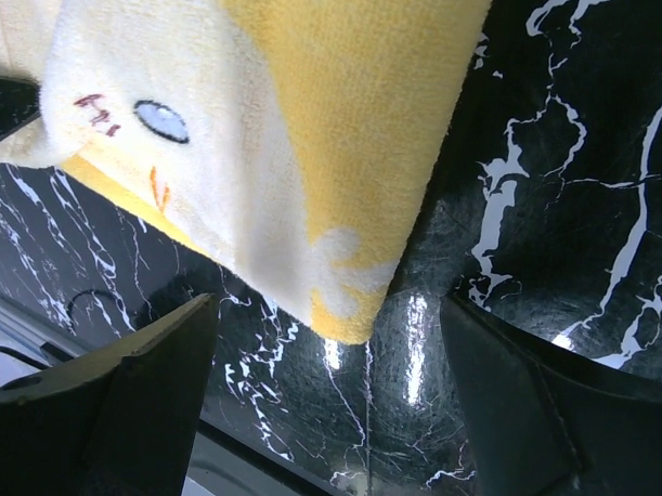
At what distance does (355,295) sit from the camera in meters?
0.137

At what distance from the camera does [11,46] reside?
181mm

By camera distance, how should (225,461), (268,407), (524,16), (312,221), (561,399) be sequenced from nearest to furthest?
(561,399), (524,16), (312,221), (268,407), (225,461)

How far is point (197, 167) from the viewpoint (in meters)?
0.144

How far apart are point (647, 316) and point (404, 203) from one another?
76mm

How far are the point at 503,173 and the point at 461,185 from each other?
0.013 metres

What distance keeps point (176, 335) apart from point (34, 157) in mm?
139

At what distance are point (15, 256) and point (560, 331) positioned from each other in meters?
0.453

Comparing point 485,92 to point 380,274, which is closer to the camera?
point 485,92

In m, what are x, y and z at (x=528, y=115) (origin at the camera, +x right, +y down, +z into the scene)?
(0.050, -0.034, 0.107)

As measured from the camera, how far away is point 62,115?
0.503ft

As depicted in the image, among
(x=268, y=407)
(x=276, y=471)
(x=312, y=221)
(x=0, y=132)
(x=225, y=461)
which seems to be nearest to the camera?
(x=312, y=221)

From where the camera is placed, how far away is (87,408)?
7.0 cm

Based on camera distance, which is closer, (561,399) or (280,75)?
(561,399)

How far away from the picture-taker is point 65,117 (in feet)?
0.506

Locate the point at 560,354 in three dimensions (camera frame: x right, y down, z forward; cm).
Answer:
(4.9, 2.3, 9.0)

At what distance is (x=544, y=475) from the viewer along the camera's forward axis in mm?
77

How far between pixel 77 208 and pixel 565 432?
292mm

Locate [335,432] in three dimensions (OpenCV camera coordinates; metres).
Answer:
(0.003, 0.108, 0.246)

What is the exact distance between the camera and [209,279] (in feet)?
0.754

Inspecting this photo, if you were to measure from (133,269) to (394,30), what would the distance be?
24.3cm

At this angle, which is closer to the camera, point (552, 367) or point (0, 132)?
point (552, 367)

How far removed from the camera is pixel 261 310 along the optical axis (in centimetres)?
21.9
